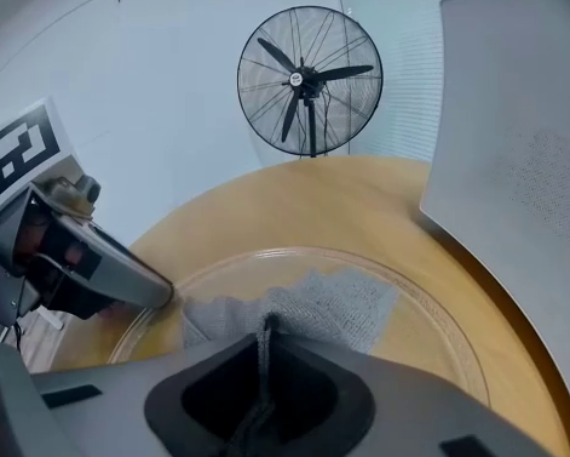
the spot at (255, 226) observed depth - 24.3cm
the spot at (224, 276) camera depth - 16.0cm
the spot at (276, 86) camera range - 85.6cm
